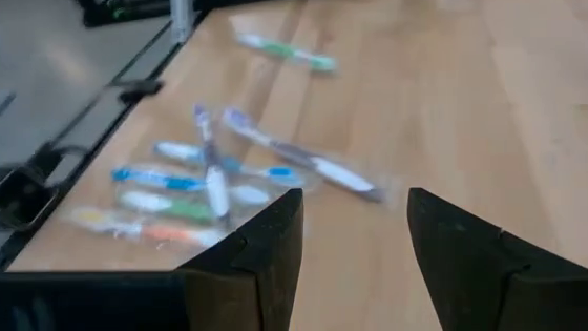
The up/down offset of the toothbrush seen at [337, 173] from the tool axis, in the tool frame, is 6cm down.
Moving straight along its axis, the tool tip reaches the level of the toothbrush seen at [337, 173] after 15cm.
